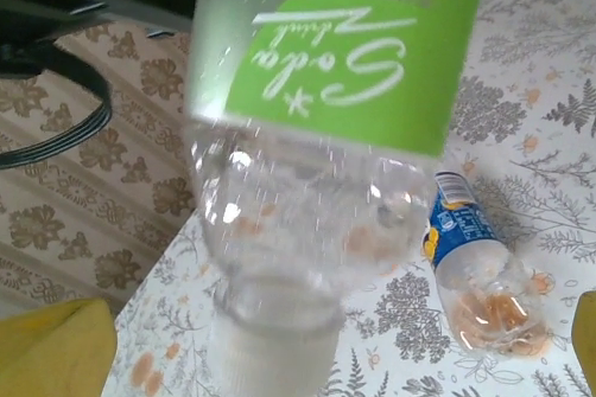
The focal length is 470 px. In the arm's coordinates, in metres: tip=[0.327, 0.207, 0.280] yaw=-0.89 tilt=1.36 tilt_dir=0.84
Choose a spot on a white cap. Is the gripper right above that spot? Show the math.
White cap: pixel (261, 366)
Where the gripper would land: (344, 317)
Gap right in the picture ≈ -0.016 m
Gap up in the picture ≈ -0.008 m
Picture right, in the arm's axes = (cos(yaw), sin(yaw)) = (cos(-0.89), sin(-0.89)) = (0.629, -0.777)
Picture up, in the arm's axes = (-sin(yaw), cos(yaw)) = (0.777, 0.629)
Move = gap right × picture right + gap up × picture up = -0.016 × (0.629, -0.777) + (-0.008) × (0.777, 0.629) = (-0.016, 0.007) m
New position = tip + move = (0.327, 0.207) + (-0.016, 0.007) = (0.311, 0.214) m
Distance to move = √((-0.016)² + 0.007²) = 0.017 m
Lined up (within 0.02 m)? 0.017 < 0.02, so yes
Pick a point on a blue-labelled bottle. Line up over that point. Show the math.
Blue-labelled bottle: pixel (486, 288)
Where the gripper would land: (344, 317)
Gap right in the picture ≈ -0.036 m (measured in the arm's xy plane; from this camera angle, the point appears right of the landing spot)
Gap up in the picture ≈ 0.138 m
Picture right, in the arm's axes = (cos(yaw), sin(yaw)) = (cos(-0.89), sin(-0.89)) = (0.629, -0.777)
Picture up, in the arm's axes = (-sin(yaw), cos(yaw)) = (0.777, 0.629)
Move = gap right × picture right + gap up × picture up = -0.036 × (0.629, -0.777) + 0.138 × (0.777, 0.629) = (0.085, 0.115) m
New position = tip + move = (0.327, 0.207) + (0.085, 0.115) = (0.412, 0.322) m
Distance to move = √(0.085² + 0.115²) = 0.143 m
Lined up to begin with (within 0.02 m)? 0.143 ≥ 0.02, so no
